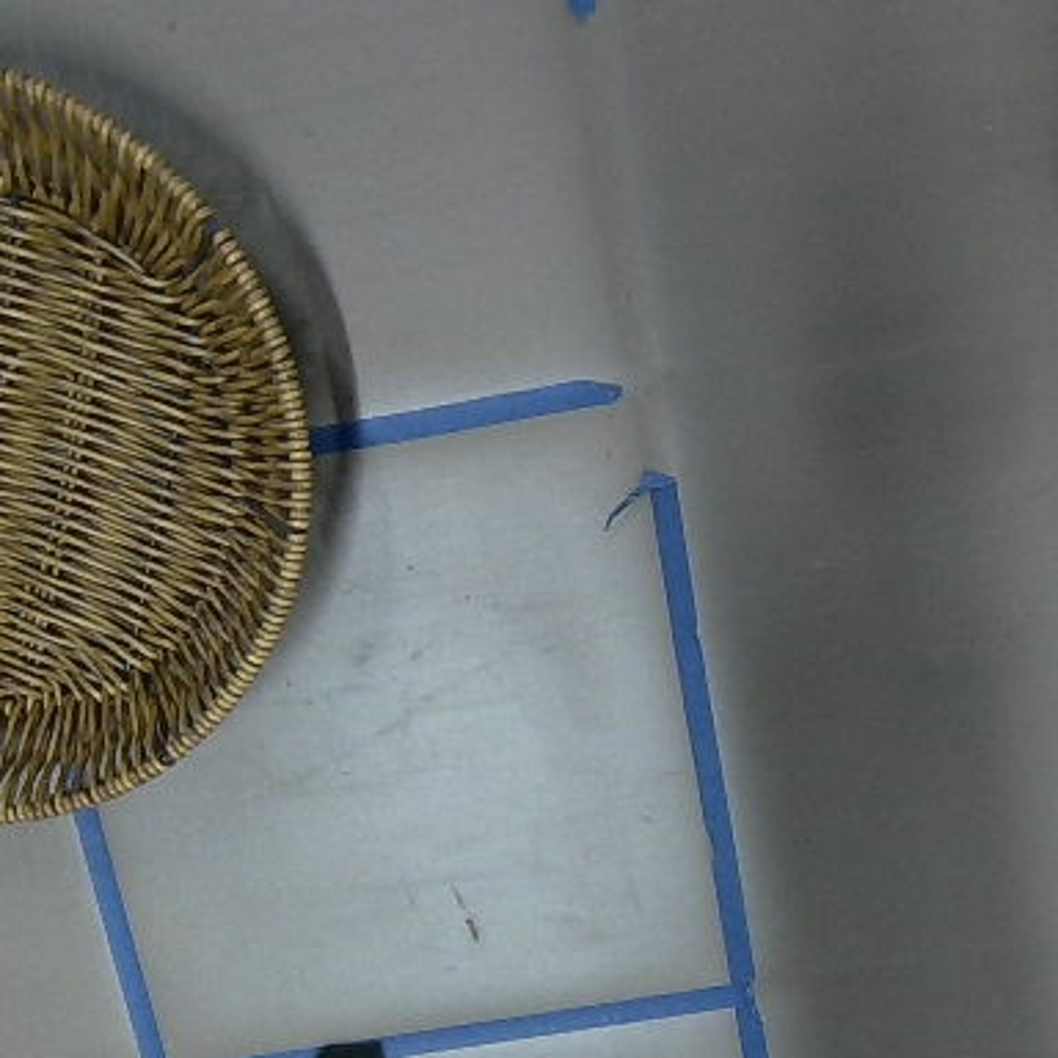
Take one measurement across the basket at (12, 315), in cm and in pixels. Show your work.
Real span ~ 23.7 cm
Opposite edges: (34, 81), (34, 816)
Span in the image = 816 - 81 = 735 px
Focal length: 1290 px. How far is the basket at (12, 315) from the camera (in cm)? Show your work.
Distance = focal length * real span / span in the image = 1290 * 23.7 / 735 = 41.6 cm
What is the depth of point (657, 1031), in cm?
49.9
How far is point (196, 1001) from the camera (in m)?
0.500
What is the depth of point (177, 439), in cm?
44.3
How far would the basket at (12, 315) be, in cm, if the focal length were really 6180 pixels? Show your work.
Distance = focal length * real span / span in the image = 6180 * 23.7 / 735 = 199.3 cm
